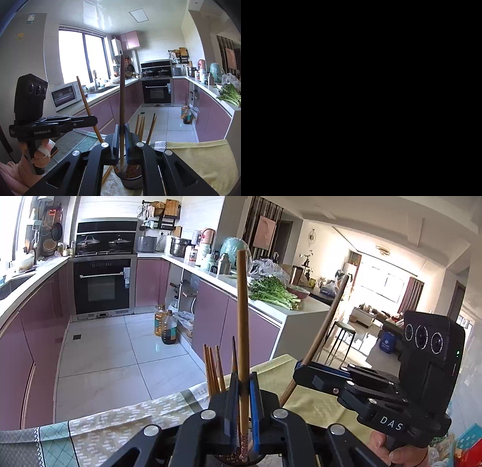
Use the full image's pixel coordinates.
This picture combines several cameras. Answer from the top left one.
Work out which of the cup located at (132,180) and point (87,63) is closer to the camera. -> The cup located at (132,180).
Now find how far the phone located at (54,150) is from the loose chopstick located at (107,173). (in m) -> Roughly 0.34 m in a straight line.
Which is nearer to us in this shot, the phone located at (54,150) or the loose chopstick located at (107,173)? -> The loose chopstick is closer.
is point (96,28) closer than 0.8 m to the camera -> no
Estimate depth: point (103,101). (in m) -> Close to 1.16 m.
